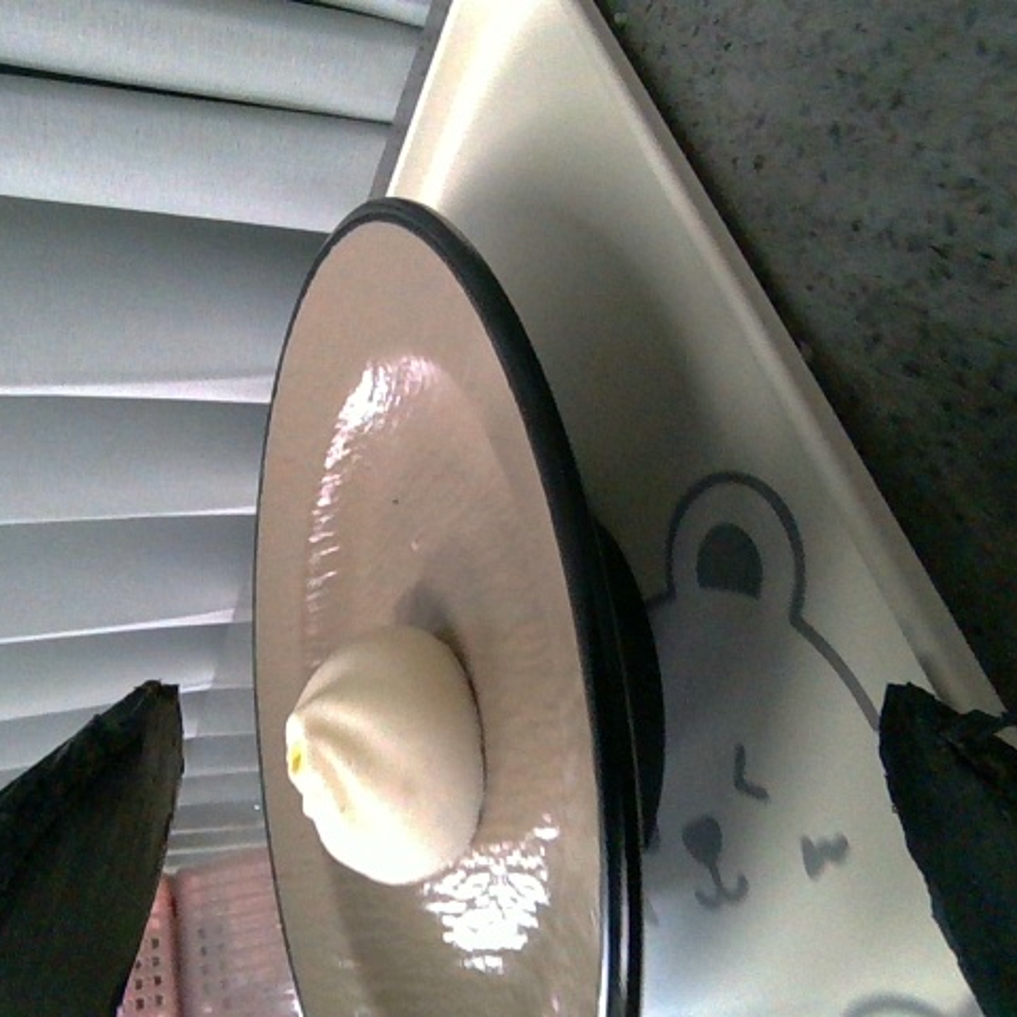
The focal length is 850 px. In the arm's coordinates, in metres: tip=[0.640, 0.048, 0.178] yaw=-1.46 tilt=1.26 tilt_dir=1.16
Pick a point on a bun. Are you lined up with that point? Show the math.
Bun: at (390, 753)
Spot straight below the gripper: (580, 701)
Offset right in the picture: about -0.081 m
Offset up in the picture: about -0.030 m
Picture right, in the arm's axes = (cos(yaw), sin(yaw)) = (cos(-1.46), sin(-1.46)) = (0.111, -0.994)
Picture up, in the arm's axes = (-sin(yaw), cos(yaw)) = (0.994, 0.111)
Move = offset right * picture right + offset up * picture up = -0.081 * (0.111, -0.994) + (-0.030) * (0.994, 0.111) = (-0.039, 0.077) m
Target = tip + move = (0.640, 0.048) + (-0.039, 0.077) = (0.601, 0.125) m
Distance to move = sqrt((-0.039)^2 + 0.077^2) = 0.086 m
Lined up (within 0.02 m)? 0.086 >= 0.02, so no
